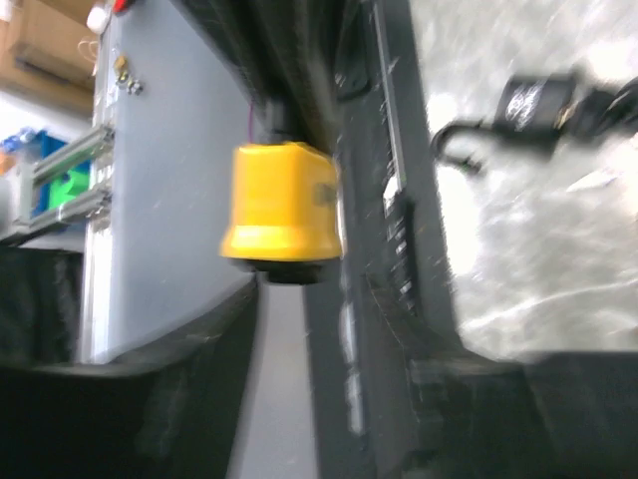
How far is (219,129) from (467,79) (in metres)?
0.327

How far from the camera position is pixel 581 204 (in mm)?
299

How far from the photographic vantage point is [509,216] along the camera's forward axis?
1.068 feet

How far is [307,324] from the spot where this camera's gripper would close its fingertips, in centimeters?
27.1

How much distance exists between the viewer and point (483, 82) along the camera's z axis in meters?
0.355

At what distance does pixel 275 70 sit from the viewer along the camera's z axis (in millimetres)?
117

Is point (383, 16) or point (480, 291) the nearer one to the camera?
point (480, 291)

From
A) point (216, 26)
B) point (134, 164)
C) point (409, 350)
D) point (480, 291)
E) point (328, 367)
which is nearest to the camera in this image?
point (409, 350)

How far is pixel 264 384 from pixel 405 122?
0.316m

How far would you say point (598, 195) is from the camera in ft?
0.964

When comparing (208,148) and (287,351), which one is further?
(208,148)

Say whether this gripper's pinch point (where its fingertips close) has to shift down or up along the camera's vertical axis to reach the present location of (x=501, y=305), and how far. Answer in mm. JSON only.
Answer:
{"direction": "down", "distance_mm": 37}

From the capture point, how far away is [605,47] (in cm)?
30.7

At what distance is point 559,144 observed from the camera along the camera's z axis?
0.313 meters

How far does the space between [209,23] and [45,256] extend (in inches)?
36.35

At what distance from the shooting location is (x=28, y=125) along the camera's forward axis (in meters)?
1.957

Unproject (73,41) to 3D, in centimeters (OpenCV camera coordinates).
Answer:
(-127.9, -99.0, 196.1)

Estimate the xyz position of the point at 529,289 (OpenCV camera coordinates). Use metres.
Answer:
(0.161, 0.042, 0.309)

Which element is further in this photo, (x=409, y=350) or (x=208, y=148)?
(x=208, y=148)

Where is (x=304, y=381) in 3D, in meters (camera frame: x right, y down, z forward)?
(-0.022, 0.148, 0.402)

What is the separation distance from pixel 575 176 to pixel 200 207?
0.432 meters

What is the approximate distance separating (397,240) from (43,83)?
91.93 inches

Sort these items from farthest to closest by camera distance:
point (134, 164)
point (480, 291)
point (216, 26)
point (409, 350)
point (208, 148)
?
1. point (134, 164)
2. point (208, 148)
3. point (480, 291)
4. point (216, 26)
5. point (409, 350)

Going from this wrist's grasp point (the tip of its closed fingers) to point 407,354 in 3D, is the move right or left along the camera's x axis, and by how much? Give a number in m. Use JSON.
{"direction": "right", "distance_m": 0.021}

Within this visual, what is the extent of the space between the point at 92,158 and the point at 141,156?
0.158 metres

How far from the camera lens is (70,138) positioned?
210.2 centimetres

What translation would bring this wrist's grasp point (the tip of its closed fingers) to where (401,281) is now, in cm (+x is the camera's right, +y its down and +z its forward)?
(7.5, 2.3, 21.7)
